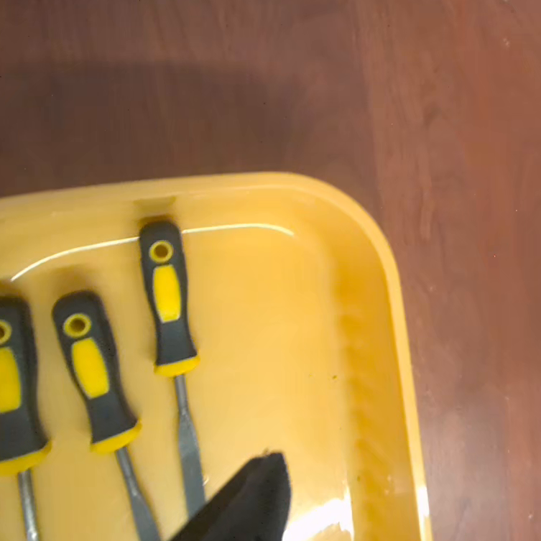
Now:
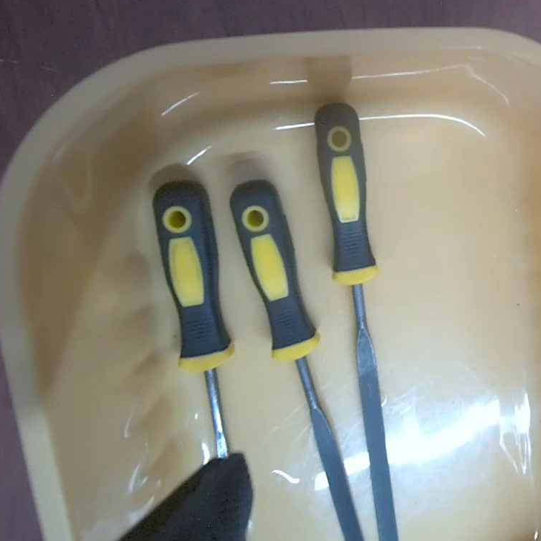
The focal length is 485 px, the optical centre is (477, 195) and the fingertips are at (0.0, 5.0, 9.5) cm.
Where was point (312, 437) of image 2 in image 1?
[132, 523]
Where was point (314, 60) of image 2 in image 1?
[136, 199]
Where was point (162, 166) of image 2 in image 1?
out of view
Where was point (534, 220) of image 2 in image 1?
[344, 305]
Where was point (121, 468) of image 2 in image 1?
out of view
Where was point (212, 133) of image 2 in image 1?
[37, 252]
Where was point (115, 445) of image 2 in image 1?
out of view
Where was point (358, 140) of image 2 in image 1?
[180, 250]
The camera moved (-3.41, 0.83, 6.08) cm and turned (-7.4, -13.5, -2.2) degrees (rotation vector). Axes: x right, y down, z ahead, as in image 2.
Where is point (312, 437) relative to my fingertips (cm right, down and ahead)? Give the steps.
In image 1: (132, 523)
Lens distortion: small, but non-square pixels can throw off triangulation
Estimated depth: about 19.4 cm
Right of the camera: about -6.6 cm
Down from the camera: about 9.0 cm
From the fingertips = (right, down, depth) - fingertips = (-6.6, 9.0, 19.4) - (0.0, 5.0, 9.5) = (-6.6, 4.0, 9.9) cm
Between the fingers? no
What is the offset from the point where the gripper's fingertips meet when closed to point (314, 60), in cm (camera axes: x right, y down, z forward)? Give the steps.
In image 1: (136, 199)
Lens distortion: small, but non-square pixels can throw off triangulation
Estimated depth: about 12.9 cm
Right of the camera: about -4.3 cm
Down from the camera: about -3.4 cm
From the fingertips = (right, down, depth) - fingertips = (-4.3, -3.4, 12.9) - (0.0, 5.0, 9.5) = (-4.3, -8.4, 3.4) cm
Between the fingers? no
